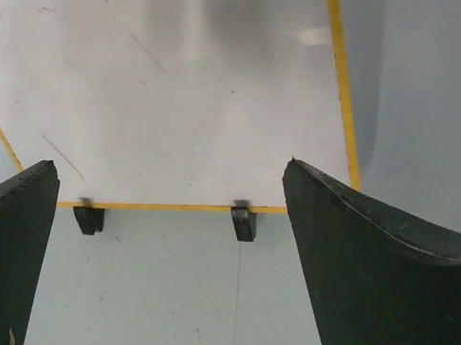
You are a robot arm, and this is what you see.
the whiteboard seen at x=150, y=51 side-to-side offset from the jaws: Left by 0.014 m.
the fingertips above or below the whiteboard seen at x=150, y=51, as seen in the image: Below.
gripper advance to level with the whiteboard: 0.124 m.
